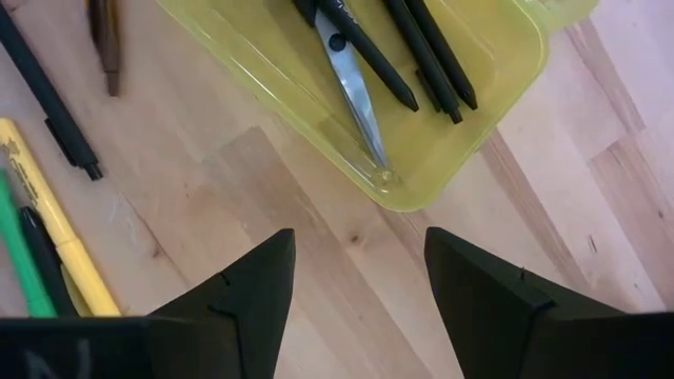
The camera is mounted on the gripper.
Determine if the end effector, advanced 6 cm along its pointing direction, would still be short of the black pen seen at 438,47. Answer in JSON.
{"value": true}
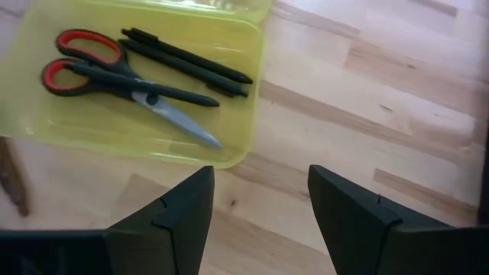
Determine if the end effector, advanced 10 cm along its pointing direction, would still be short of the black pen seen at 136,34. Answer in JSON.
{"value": true}
